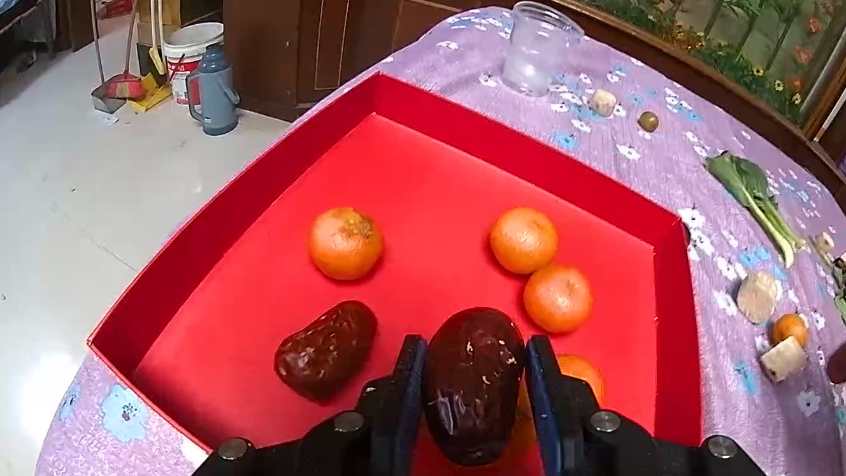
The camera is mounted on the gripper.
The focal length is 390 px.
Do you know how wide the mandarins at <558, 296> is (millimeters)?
33 mm
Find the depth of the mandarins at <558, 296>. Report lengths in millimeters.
176 mm
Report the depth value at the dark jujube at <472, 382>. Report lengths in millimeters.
100 mm
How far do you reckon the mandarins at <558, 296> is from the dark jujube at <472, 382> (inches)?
3.4 in
